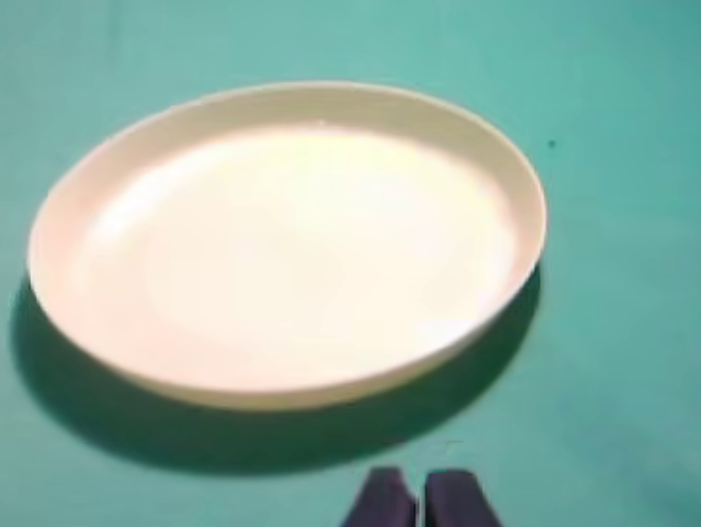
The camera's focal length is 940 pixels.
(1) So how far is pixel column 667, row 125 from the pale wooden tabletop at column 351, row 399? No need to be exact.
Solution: This image doesn't seem to have a pale wooden tabletop in it.
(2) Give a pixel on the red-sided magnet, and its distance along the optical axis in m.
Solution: This photo doesn't show any red-sided magnet.
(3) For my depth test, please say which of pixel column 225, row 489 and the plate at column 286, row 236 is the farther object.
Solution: The plate at column 286, row 236.
